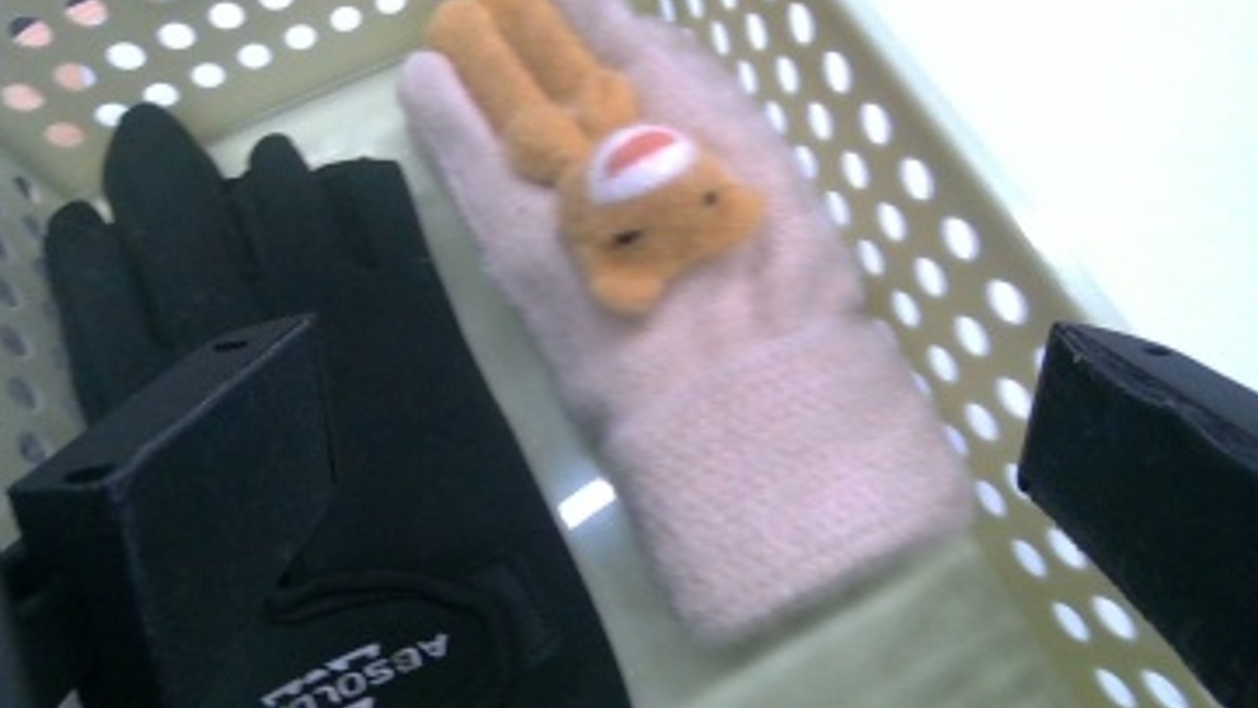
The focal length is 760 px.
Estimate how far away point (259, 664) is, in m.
0.162
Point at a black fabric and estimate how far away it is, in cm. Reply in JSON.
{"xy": [290, 238], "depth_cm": 19.5}
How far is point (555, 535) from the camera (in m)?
0.174
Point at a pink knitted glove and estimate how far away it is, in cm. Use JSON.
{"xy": [747, 402], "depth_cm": 15.9}
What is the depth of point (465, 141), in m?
0.204
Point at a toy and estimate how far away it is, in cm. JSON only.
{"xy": [660, 211], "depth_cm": 15.6}
